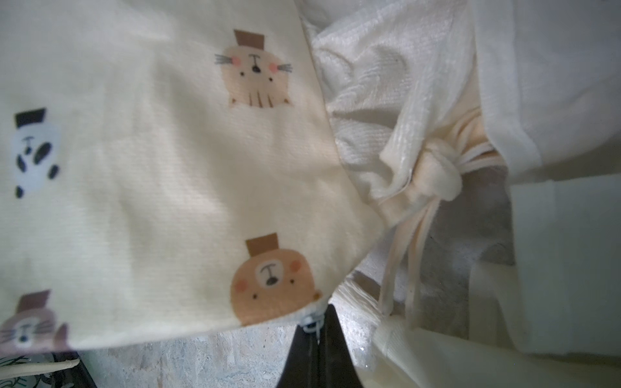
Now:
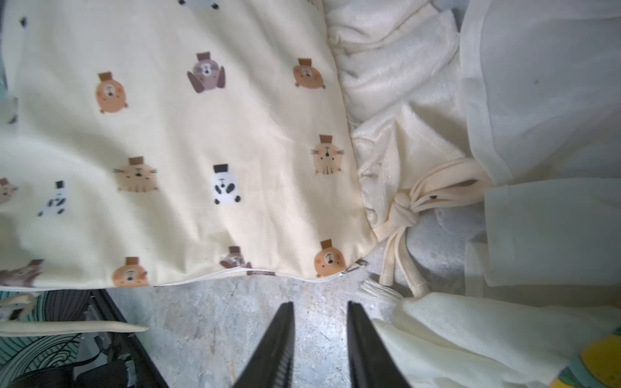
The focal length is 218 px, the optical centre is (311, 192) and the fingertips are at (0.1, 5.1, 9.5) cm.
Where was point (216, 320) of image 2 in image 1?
[162, 349]
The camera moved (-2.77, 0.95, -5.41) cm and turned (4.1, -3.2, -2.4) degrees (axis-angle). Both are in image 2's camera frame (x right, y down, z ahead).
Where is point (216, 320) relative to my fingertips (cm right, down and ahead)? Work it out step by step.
Match in image 1: (162, 349)
Lens distortion: small
Without the rotation = (162, 349) rotated by (-4.1, 3.2, 2.4) degrees = (165, 361)
Parallax in x = 165 − 216 = -51 px
Pixels from centre = 165 − 311 = -146 px
Depth = (focal length × move right − pixels from centre × move ahead) / parallax = (218 × (-2.77) − (-146) × (-5.41)) / (-51) = (-603.86 − 789.86) / (-51) = -1393.72 / (-51) = 27.3 cm
Right of the camera ≈ -12.1 cm
Down from the camera ≈ 15.0 cm
From the fingertips = (right, down, depth) − fingertips = (-12.1, 15.0, 27.3) − (0.1, 5.1, 9.5) = (-12.2, 9.9, 17.8) cm
Would the fingertips close on that exact spot? no
